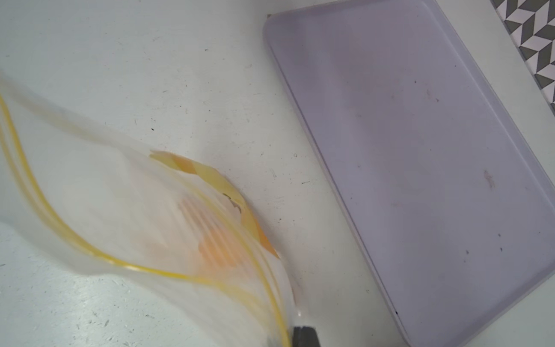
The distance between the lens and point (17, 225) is 9.0in.
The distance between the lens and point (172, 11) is 13.4in.
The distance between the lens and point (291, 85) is 13.4in.
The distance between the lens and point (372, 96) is 14.5in.
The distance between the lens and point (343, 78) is 14.4in.
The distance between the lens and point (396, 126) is 14.2in.
